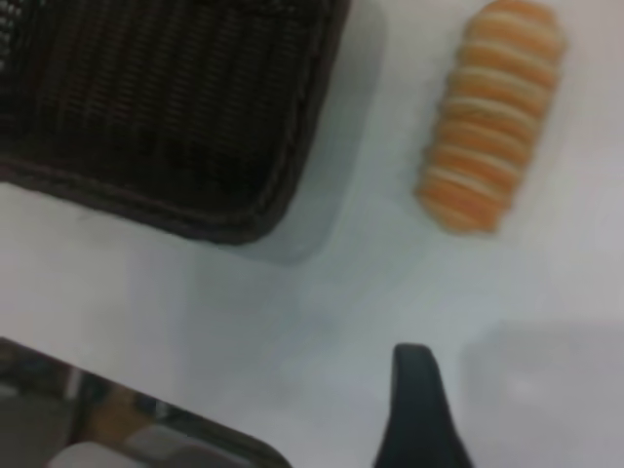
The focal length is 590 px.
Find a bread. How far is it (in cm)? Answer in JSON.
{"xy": [492, 117], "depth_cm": 34.1}
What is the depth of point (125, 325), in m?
0.424
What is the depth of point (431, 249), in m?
0.379
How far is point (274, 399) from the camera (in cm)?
38.9
